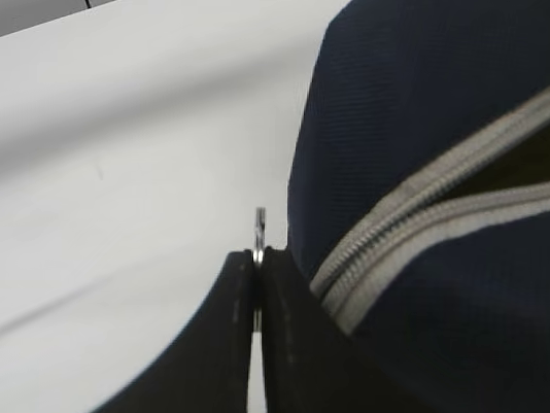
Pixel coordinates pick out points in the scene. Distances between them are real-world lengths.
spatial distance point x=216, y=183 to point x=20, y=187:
0.166 metres.
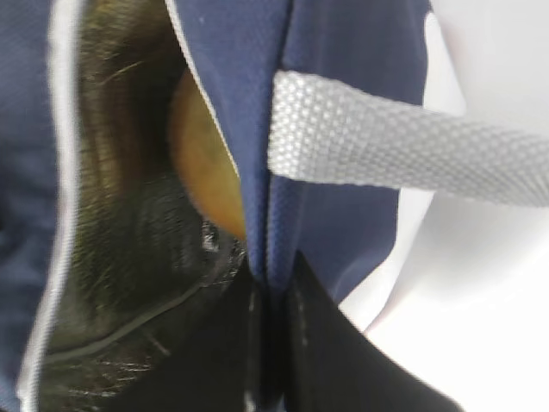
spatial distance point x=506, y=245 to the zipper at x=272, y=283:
0.175 metres.
